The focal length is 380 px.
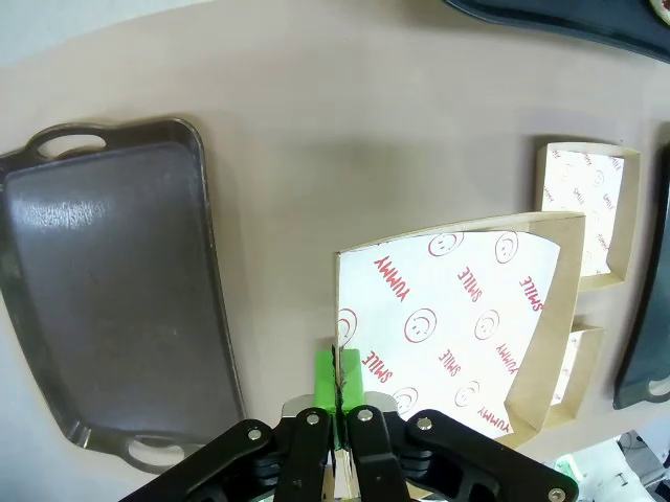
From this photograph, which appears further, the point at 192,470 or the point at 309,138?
the point at 309,138

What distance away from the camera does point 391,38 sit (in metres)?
0.279

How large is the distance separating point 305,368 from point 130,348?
0.194 metres

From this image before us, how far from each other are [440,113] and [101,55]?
31.6cm

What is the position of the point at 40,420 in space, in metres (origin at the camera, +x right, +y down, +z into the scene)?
(-0.447, 0.250, 0.411)

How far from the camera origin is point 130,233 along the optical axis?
323mm

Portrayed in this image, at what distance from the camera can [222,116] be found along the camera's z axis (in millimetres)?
296

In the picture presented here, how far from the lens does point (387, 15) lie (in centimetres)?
27.2

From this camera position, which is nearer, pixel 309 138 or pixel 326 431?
pixel 326 431

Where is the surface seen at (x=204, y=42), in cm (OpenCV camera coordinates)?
(-11.0, -18.3, 27.4)

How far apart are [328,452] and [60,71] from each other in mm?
398

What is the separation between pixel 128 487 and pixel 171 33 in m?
0.616

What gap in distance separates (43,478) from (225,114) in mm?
728

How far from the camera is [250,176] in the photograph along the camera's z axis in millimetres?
314

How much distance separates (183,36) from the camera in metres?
0.271

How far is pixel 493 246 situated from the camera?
0.155 meters

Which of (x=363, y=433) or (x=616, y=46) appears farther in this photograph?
(x=616, y=46)

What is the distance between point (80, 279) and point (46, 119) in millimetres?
171

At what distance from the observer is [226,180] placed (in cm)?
31.4

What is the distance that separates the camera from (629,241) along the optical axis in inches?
13.41

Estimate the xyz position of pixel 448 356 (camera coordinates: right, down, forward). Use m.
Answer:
(0.053, 0.046, 0.167)
